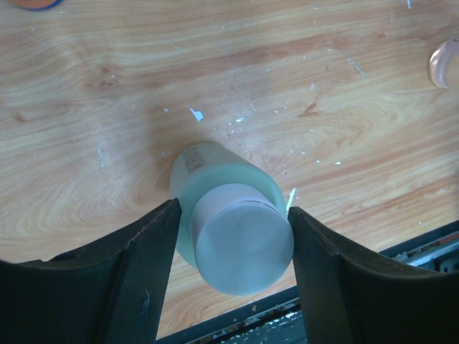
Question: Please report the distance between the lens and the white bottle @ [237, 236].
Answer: Around 11.8 centimeters.

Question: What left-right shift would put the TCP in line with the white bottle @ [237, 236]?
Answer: 0.3 centimeters to the right.

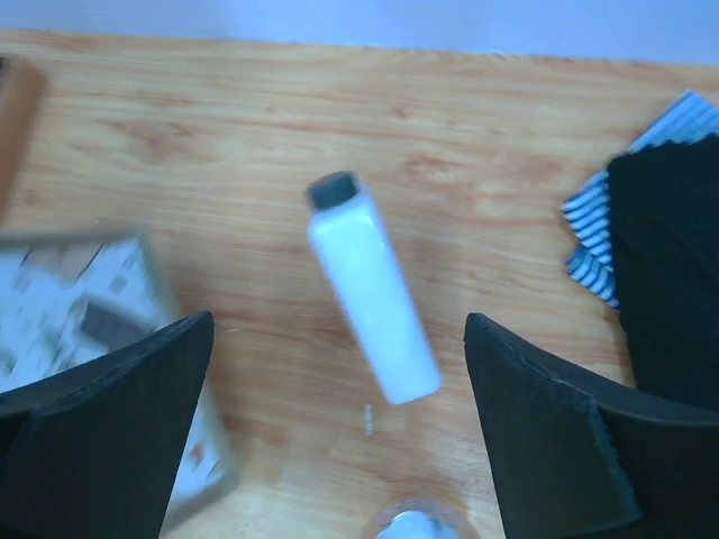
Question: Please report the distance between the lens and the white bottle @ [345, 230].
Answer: Around 28.7 centimeters.

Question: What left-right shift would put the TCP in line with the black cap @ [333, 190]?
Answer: 0.9 centimeters to the left.

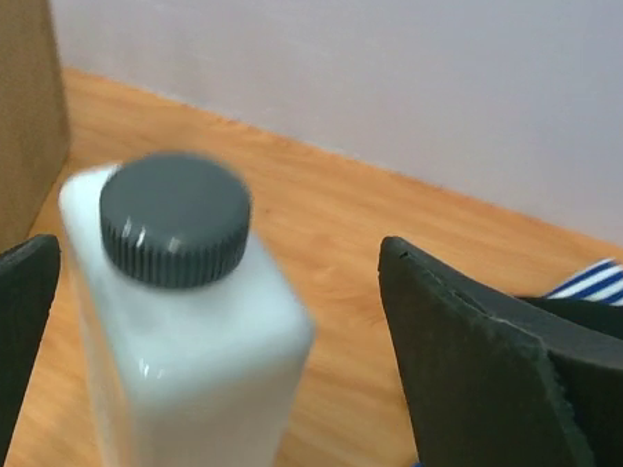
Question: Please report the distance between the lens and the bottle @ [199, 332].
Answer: Around 11.4 centimeters.

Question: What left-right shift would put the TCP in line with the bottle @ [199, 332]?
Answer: 0.2 centimeters to the left.

